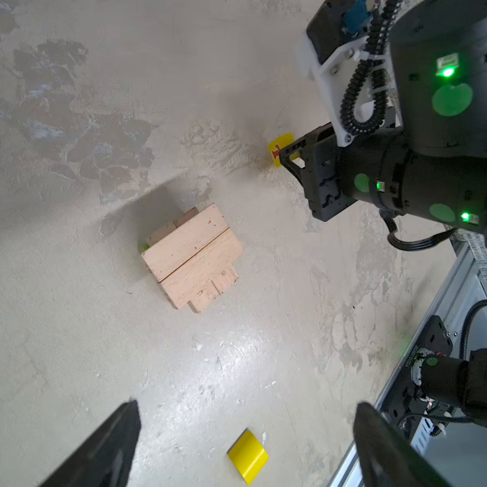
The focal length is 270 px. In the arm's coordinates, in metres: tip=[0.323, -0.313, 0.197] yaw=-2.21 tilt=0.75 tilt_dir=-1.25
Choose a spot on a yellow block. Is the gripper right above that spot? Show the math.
Yellow block: at (247, 455)
Spot straight below the gripper: (150, 317)
Gap right in the image ≈ 0.094 m
Gap up in the image ≈ -0.130 m
Image right, in the arm's axes = (cos(yaw), sin(yaw)) = (cos(-2.21), sin(-2.21)) = (-0.597, -0.803)
Image up, in the arm's axes = (-sin(yaw), cos(yaw)) = (0.803, -0.597)
Move = gap right · image right + gap up · image up = 0.094 · (-0.597, -0.803) + (-0.130) · (0.803, -0.597) = (-0.161, 0.002) m
Goal = tip + move = (0.323, -0.313) + (-0.161, 0.002) = (0.162, -0.311) m
Length of the move = √((-0.161)² + 0.002²) = 0.161 m
Lined up (within 0.02 m)? 0.161 ≥ 0.02, so no
